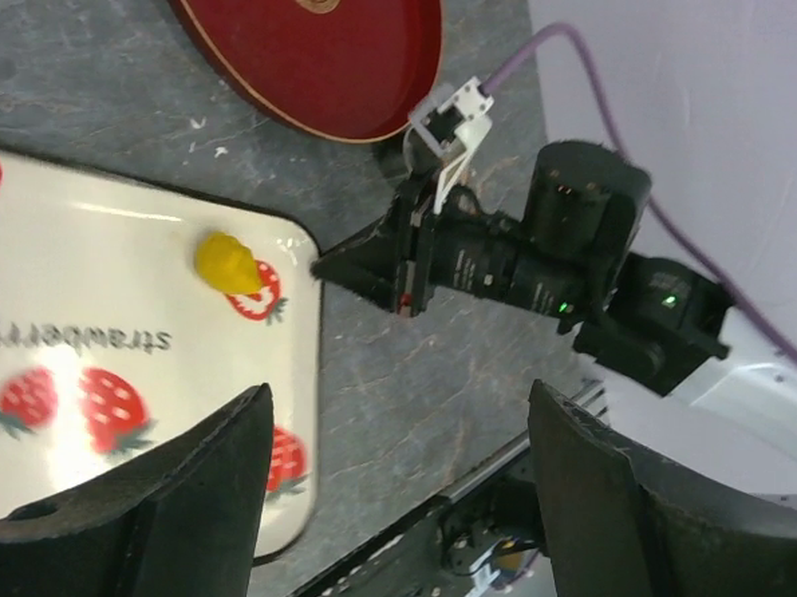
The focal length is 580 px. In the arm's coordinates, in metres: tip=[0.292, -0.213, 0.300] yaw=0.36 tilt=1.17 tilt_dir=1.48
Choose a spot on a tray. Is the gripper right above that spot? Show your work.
Tray: at (43, 344)
Spot straight below the gripper: (59, 387)
Error right in the picture ~ -0.011 m
Error up in the picture ~ 0.025 m
Picture right, in the arm's axes = (cos(yaw), sin(yaw)) = (cos(0.36), sin(0.36)) = (0.936, 0.352)
Picture up, in the arm's axes = (-sin(yaw), cos(yaw)) = (-0.352, 0.936)
Move = error right * picture right + error up * picture up = -0.011 * (0.936, 0.352) + 0.025 * (-0.352, 0.936) = (-0.019, 0.020) m
Goal = tip + move = (0.292, -0.213) + (-0.019, 0.020) = (0.273, -0.193) m
Distance to move = sqrt((-0.019)**2 + 0.020**2) = 0.028 m
Lined up (within 0.02 m)? 0.028 >= 0.02, so no
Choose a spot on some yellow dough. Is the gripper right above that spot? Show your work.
Yellow dough: at (224, 260)
Spot straight below the gripper: (59, 387)
Error right in the picture ~ 0.094 m
Error up in the picture ~ 0.088 m
Picture right, in the arm's axes = (cos(yaw), sin(yaw)) = (cos(0.36), sin(0.36)) = (0.936, 0.352)
Picture up, in the arm's axes = (-sin(yaw), cos(yaw)) = (-0.352, 0.936)
Move = error right * picture right + error up * picture up = 0.094 * (0.936, 0.352) + 0.088 * (-0.352, 0.936) = (0.057, 0.115) m
Goal = tip + move = (0.292, -0.213) + (0.057, 0.115) = (0.349, -0.098) m
Distance to move = sqrt(0.057**2 + 0.115**2) = 0.128 m
Lined up (within 0.02 m)? 0.128 >= 0.02, so no
